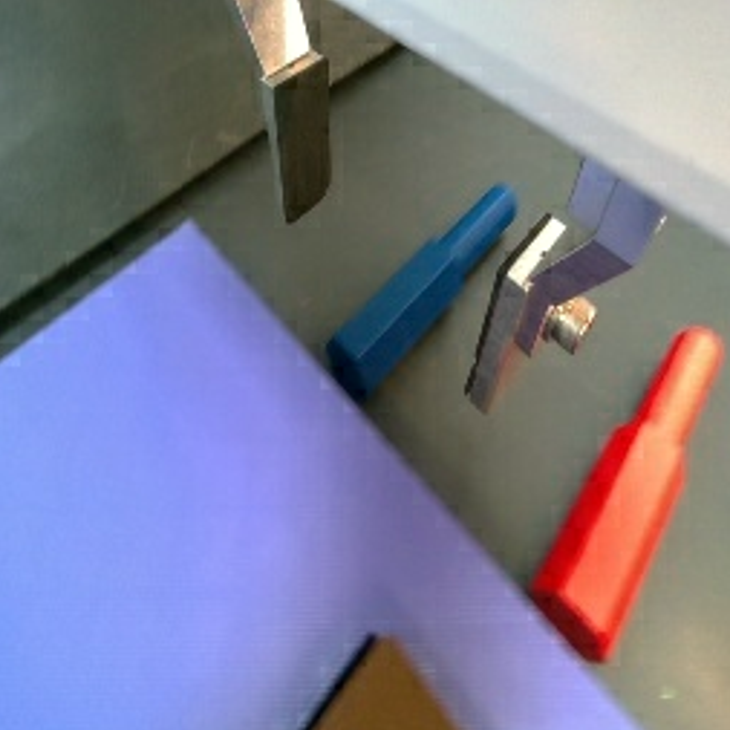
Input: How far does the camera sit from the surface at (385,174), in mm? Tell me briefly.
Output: Roughly 231 mm from the viewpoint.
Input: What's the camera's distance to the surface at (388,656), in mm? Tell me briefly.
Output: About 72 mm.
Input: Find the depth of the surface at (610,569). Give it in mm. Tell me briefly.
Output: Approximately 122 mm.
